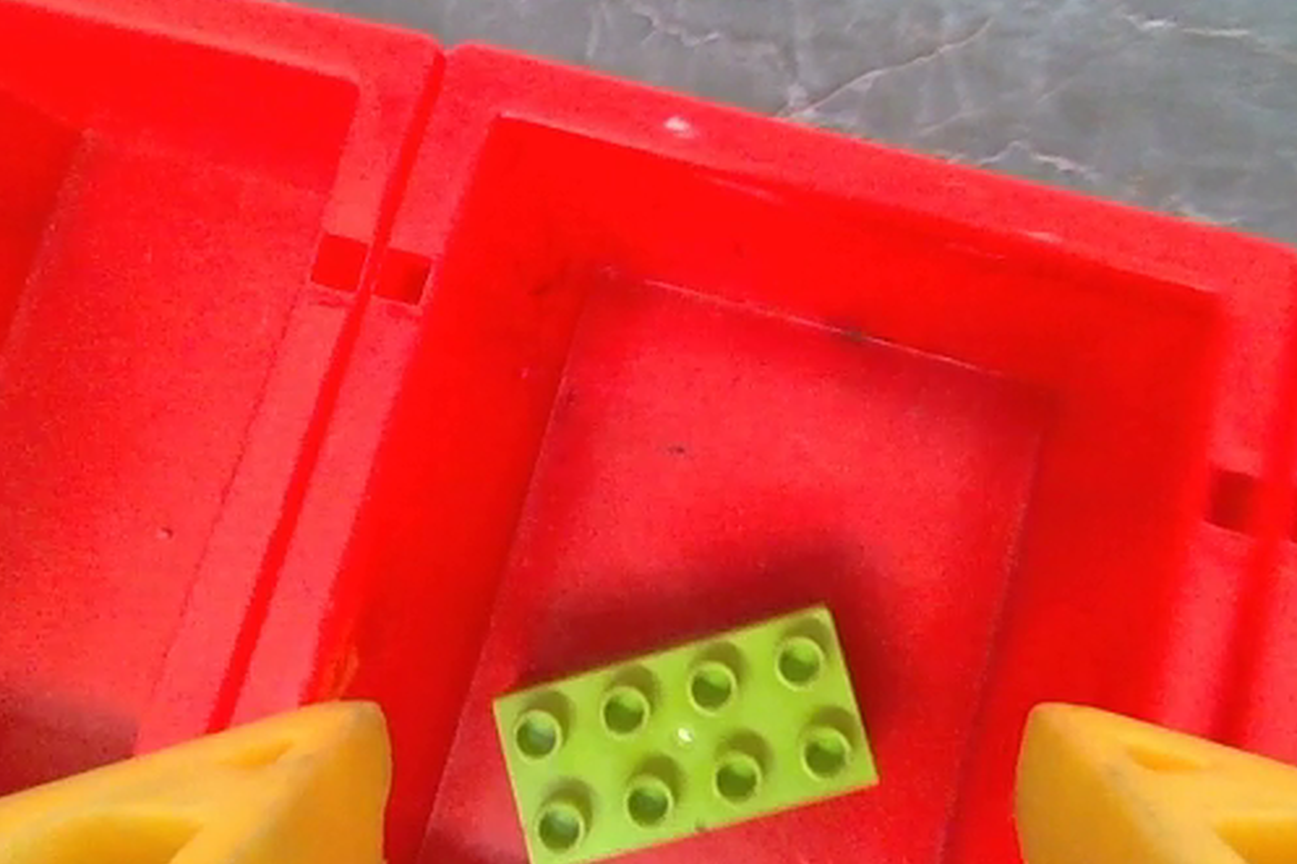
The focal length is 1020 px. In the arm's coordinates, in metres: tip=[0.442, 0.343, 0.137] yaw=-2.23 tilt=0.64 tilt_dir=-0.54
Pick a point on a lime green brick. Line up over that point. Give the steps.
Lime green brick: at (687, 737)
Spot straight below the gripper: (750, 656)
Error right in the picture ≈ -0.011 m
Error up in the picture ≈ -0.014 m
Picture right, in the arm's axes = (cos(yaw), sin(yaw)) = (cos(-2.23), sin(-2.23)) = (-0.612, -0.790)
Picture up, in the arm's axes = (-sin(yaw), cos(yaw)) = (0.790, -0.612)
Move = error right · picture right + error up · picture up = -0.011 · (-0.612, -0.790) + (-0.014) · (0.790, -0.612) = (-0.004, 0.017) m
Target = tip + move = (0.442, 0.343) + (-0.004, 0.017) = (0.438, 0.360) m
Distance to move = √((-0.004)² + 0.017²) = 0.017 m
Already lined up (within 0.02 m)? 0.017 < 0.02, so yes
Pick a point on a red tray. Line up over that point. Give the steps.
Red tray: at (408, 92)
Spot straight below the gripper: (750, 656)
Error right in the picture ≈ -0.044 m
Error up in the picture ≈ 0.082 m
Picture right, in the arm's axes = (cos(yaw), sin(yaw)) = (cos(-2.23), sin(-2.23)) = (-0.612, -0.790)
Picture up, in the arm's axes = (-sin(yaw), cos(yaw)) = (0.790, -0.612)
Move = error right · picture right + error up · picture up = -0.044 · (-0.612, -0.790) + 0.082 · (0.790, -0.612) = (0.092, -0.015) m
Target = tip + move = (0.442, 0.343) + (0.092, -0.015) = (0.534, 0.328) m
Distance to move = √(0.092² + (-0.015)²) = 0.093 m
Already lined up (within 0.02 m)? 0.093 ≥ 0.02, so no
